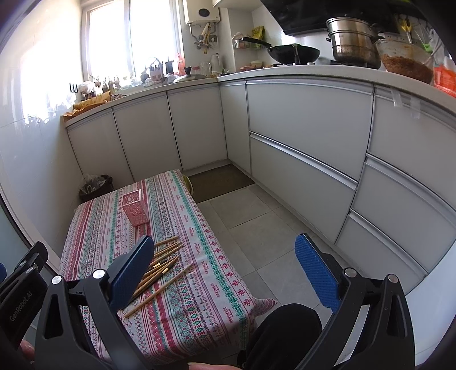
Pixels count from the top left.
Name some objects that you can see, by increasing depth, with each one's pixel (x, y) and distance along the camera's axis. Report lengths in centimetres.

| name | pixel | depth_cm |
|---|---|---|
| patterned tablecloth | [212, 306] | 31.7 |
| wooden chopstick | [153, 279] | 37.9 |
| pink pen holder | [133, 204] | 52.0 |
| black wok | [297, 54] | 59.4 |
| black trash bin | [107, 187] | 97.2 |
| yellow cloth | [106, 96] | 98.5 |
| brown floor mat | [212, 183] | 134.4 |

